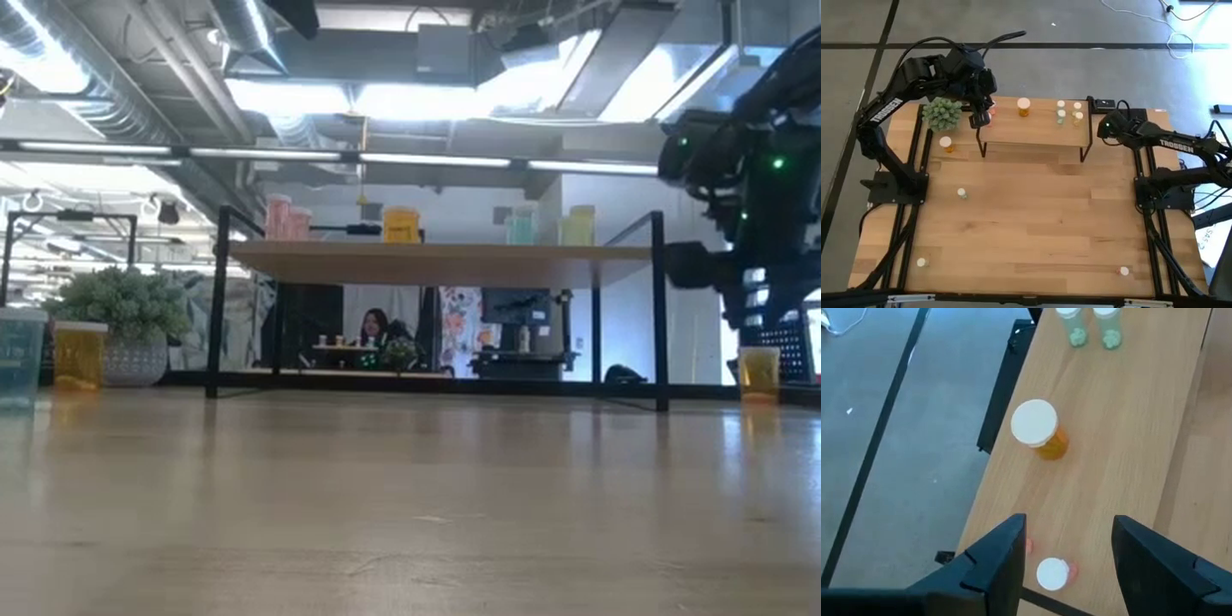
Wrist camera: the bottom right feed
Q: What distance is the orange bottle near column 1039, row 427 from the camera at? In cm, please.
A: It's 29.0 centimetres away.
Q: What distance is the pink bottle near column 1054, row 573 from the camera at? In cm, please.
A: It's 27.4 centimetres away.
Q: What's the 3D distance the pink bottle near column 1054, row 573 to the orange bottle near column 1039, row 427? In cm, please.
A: Roughly 12.9 centimetres in a straight line.
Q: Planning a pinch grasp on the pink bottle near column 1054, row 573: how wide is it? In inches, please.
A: Looks like 1.2 inches.
